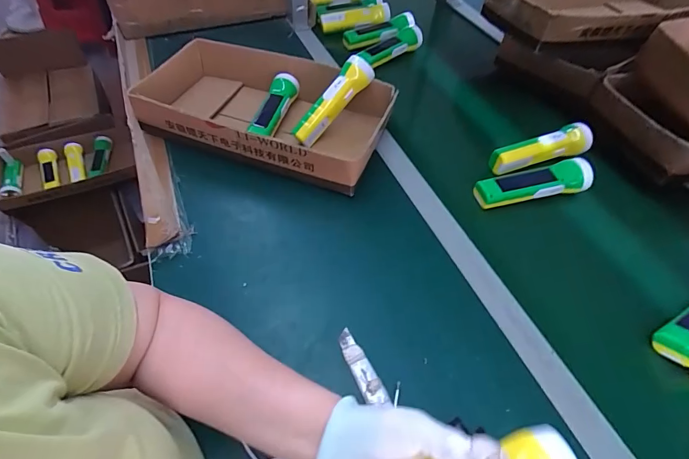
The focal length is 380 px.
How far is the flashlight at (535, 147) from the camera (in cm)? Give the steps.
Opposite edges: (489, 167), (592, 133)
True size ≈ 18.0 cm
Size in pixels = sqrt((592 - 489)^2 + (167 - 133)^2) = 108 px
Depth = focal length * true size / size in pixels = 380 * 18.0 / 108 = 63.3 cm
